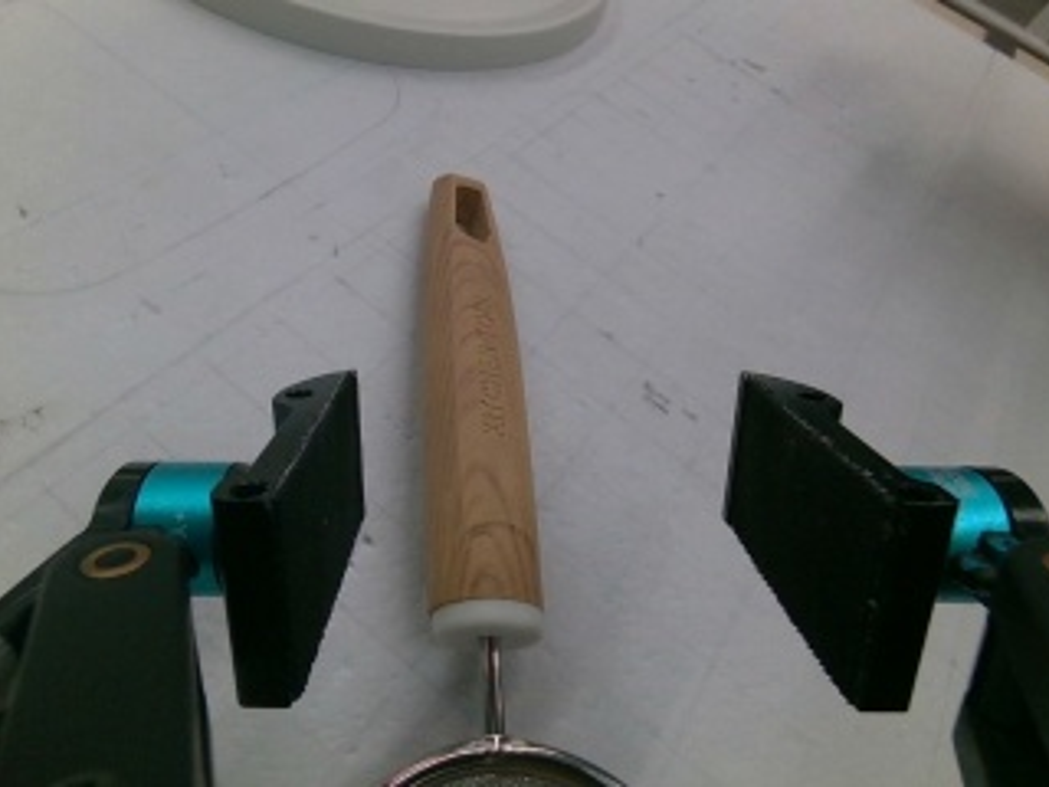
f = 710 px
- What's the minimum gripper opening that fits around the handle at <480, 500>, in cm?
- 2.0 centimeters
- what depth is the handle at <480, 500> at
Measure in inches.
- 5.2 inches
